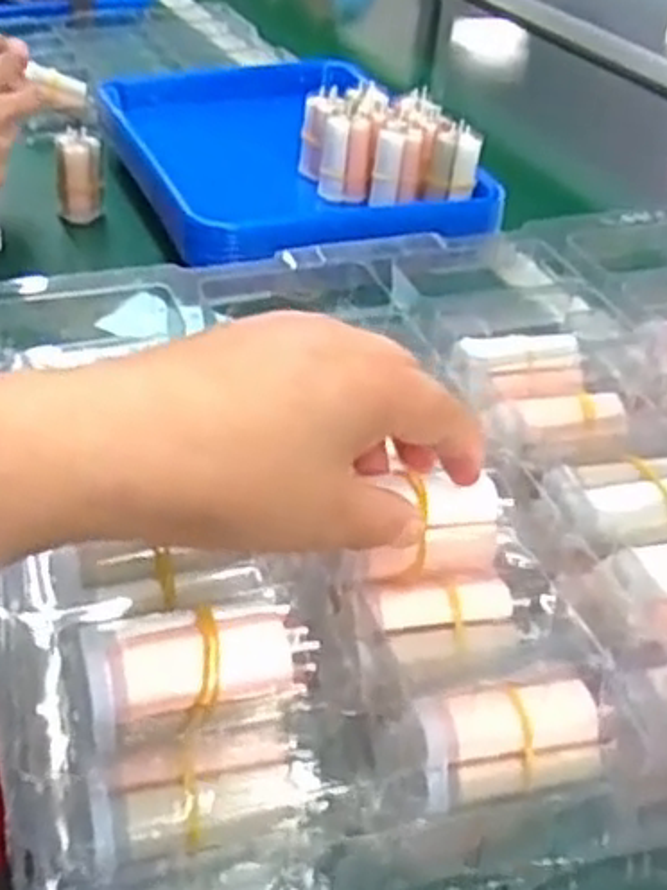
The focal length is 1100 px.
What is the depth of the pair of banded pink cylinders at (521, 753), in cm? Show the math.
Endpoints: (426, 757), (601, 727)
Real size ≈ 5.7 cm
Size in pixels = √((601 − 426)² + (757 − 727)²) = 178 px
Distance = focal length × real size ÷ size in pixels = 1100 × 5.7 ÷ 178 = 35.2 cm
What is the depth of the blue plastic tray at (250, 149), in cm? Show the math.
Endpoints: (154, 216), (493, 177)
Real size ≈ 28.6 cm
Size in pixels = √((493 − 154)² + (216 − 177)²) = 341 px
Distance = focal length × real size ÷ size in pixels = 1100 × 28.6 ÷ 341 = 92.3 cm
